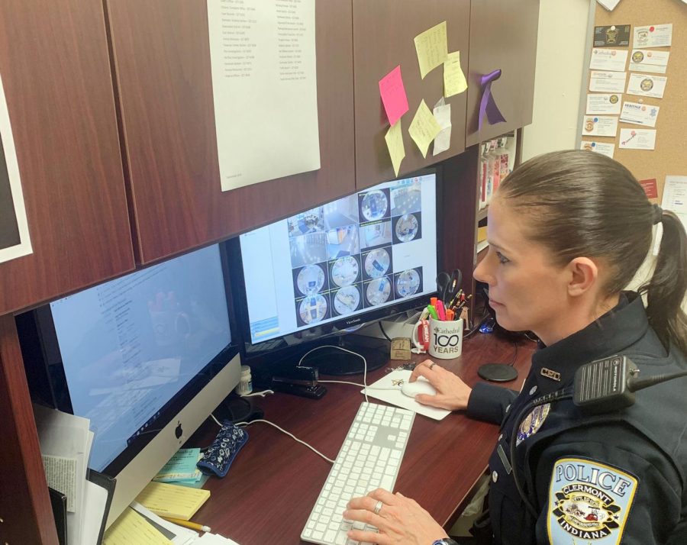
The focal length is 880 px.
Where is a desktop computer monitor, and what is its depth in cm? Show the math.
Pixel: (138, 362)
Edge pixels: (90, 467), (216, 245)
Apparent size = sqrt((216 - 90)^2 + (467 - 245)^2) = 255 px
True size ≈ 45.1 cm
Distance from the camera = focal length * true size / apparent size = 880 * 45.1 / 255 = 155.6 cm
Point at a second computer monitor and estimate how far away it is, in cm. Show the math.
Pixel: (341, 262)
Edge pixels: (243, 311), (436, 215)
Apparent size = sqrt((436 - 243)^2 + (311 - 215)^2) = 216 px
True size ≈ 49.9 cm
Distance from the camera = focal length * true size / apparent size = 880 * 49.9 / 216 = 203.3 cm
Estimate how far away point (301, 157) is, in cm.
152.5
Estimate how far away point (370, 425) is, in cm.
183.1
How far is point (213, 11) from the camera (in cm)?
134.0
